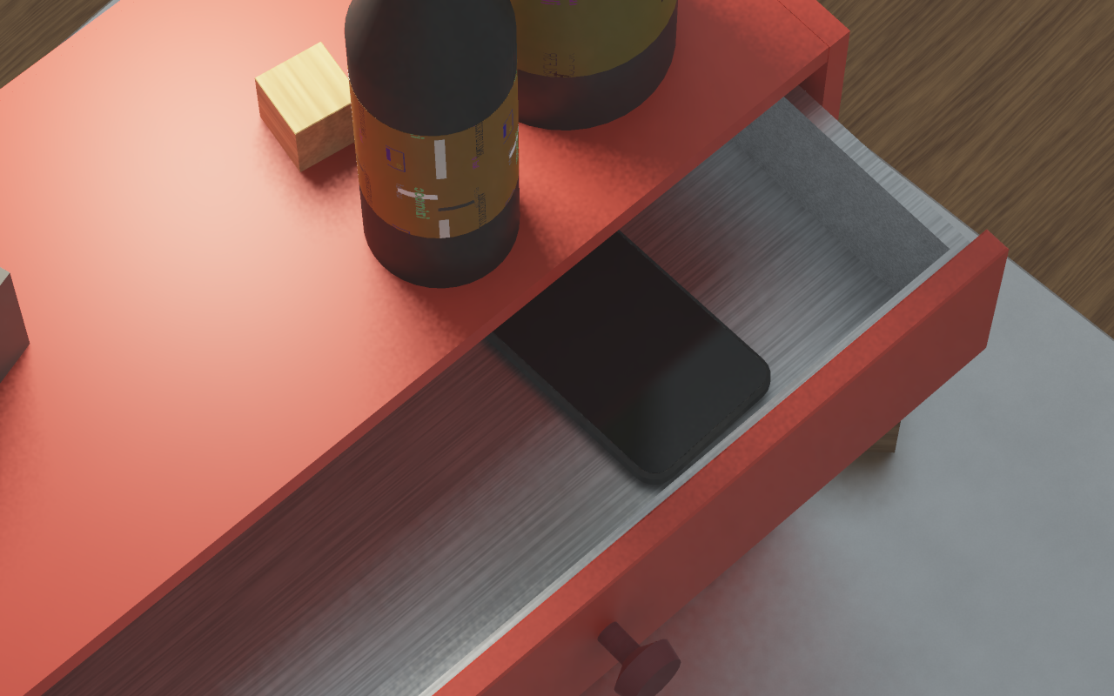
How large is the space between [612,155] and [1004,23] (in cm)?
156.7

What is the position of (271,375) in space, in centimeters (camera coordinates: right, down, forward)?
(-10.7, 1.0, 138.1)

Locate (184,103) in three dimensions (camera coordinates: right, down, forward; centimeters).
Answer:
(-14.5, -9.5, 143.4)

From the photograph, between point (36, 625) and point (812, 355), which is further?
point (812, 355)

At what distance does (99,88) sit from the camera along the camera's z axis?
1437 mm

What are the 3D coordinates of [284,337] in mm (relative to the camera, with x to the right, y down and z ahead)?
(-102, -4, 1388)

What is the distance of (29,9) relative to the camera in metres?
2.95

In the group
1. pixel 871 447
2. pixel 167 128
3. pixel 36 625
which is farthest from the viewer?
pixel 871 447

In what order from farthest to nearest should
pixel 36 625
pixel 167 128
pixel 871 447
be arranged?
pixel 871 447, pixel 167 128, pixel 36 625

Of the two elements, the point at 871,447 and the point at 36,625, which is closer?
the point at 36,625

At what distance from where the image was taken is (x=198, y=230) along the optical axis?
1.41m

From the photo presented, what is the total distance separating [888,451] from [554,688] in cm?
46.0

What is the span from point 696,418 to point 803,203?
111 millimetres

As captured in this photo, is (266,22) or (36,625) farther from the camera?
(266,22)

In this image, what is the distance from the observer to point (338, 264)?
1.40 m

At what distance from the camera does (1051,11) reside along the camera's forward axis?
2.95 meters

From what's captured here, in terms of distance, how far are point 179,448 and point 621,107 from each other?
8.55 inches

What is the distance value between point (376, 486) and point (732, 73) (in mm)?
216

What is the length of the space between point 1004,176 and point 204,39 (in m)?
1.51

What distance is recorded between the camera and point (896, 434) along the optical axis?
1.80 meters

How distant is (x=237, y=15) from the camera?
1.45m

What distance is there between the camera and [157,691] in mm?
1428

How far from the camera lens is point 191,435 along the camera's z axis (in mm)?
1370
